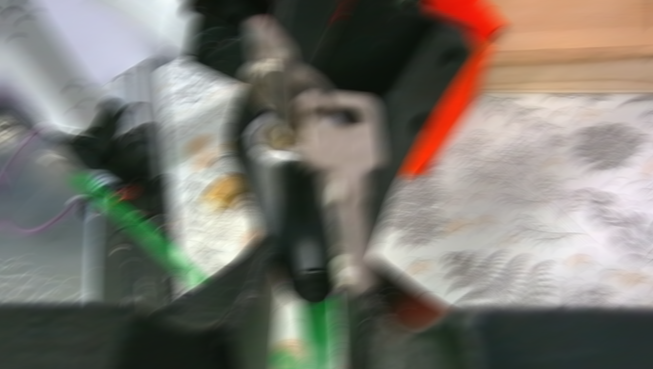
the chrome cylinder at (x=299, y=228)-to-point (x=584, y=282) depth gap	247 mm
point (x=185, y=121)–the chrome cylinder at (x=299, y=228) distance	608 mm
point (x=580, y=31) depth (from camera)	501 mm
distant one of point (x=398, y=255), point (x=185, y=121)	point (x=185, y=121)
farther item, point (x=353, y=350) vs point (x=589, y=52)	point (x=589, y=52)
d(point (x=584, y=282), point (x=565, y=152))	141 mm
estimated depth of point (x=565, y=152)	431 mm
